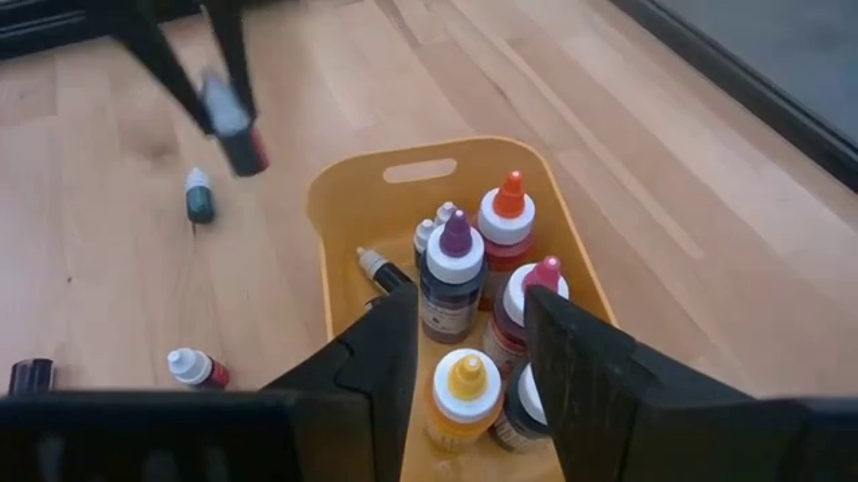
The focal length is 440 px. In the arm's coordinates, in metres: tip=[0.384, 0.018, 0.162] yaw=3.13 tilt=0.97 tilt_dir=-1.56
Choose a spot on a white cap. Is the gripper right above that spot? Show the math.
White cap: pixel (463, 410)
Spot straight below the gripper: (462, 399)
Error right in the image ≈ 0.001 m
Error up in the image ≈ -0.004 m
Image right, in the arm's axes = (cos(yaw), sin(yaw)) = (cos(3.13), sin(3.13)) = (-1.000, 0.012)
Image up, in the arm's axes = (-sin(yaw), cos(yaw)) = (-0.012, -1.000)
Move = error right × image right + error up × image up = 0.001 × (-1.000, 0.012) + (-0.004) × (-0.012, -1.000) = (-0.001, 0.004) m
New position = tip + move = (0.384, 0.018) + (-0.001, 0.004) = (0.383, 0.022) m
Distance to move = √((-0.001)² + 0.004²) = 0.004 m
Lined up (within 0.02 m)? 0.004 < 0.02, so yes
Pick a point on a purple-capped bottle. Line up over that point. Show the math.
Purple-capped bottle: pixel (453, 268)
Spot straight below the gripper: (462, 399)
Error right in the image ≈ -0.002 m
Error up in the image ≈ 0.057 m
Image right, in the arm's axes = (cos(yaw), sin(yaw)) = (cos(3.13), sin(3.13)) = (-1.000, 0.012)
Image up, in the arm's axes = (-sin(yaw), cos(yaw)) = (-0.012, -1.000)
Move = error right × image right + error up × image up = -0.002 × (-1.000, 0.012) + 0.057 × (-0.012, -1.000) = (0.001, -0.057) m
New position = tip + move = (0.384, 0.018) + (0.001, -0.057) = (0.385, -0.039) m
Distance to move = √(0.001² + (-0.057)²) = 0.057 m
Already lined up (within 0.02 m)? 0.057 ≥ 0.02, so no
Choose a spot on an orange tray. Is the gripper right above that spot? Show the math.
Orange tray: pixel (382, 189)
Spot straight below the gripper: (462, 399)
Error right in the image ≈ -0.045 m
Error up in the image ≈ 0.139 m
Image right, in the arm's axes = (cos(yaw), sin(yaw)) = (cos(3.13), sin(3.13)) = (-1.000, 0.012)
Image up, in the arm's axes = (-sin(yaw), cos(yaw)) = (-0.012, -1.000)
Move = error right × image right + error up × image up = -0.045 × (-1.000, 0.012) + 0.139 × (-0.012, -1.000) = (0.043, -0.140) m
New position = tip + move = (0.384, 0.018) + (0.043, -0.140) = (0.427, -0.122) m
Distance to move = √(0.043² + (-0.140)²) = 0.146 m
Lined up (within 0.02 m)? 0.146 ≥ 0.02, so no
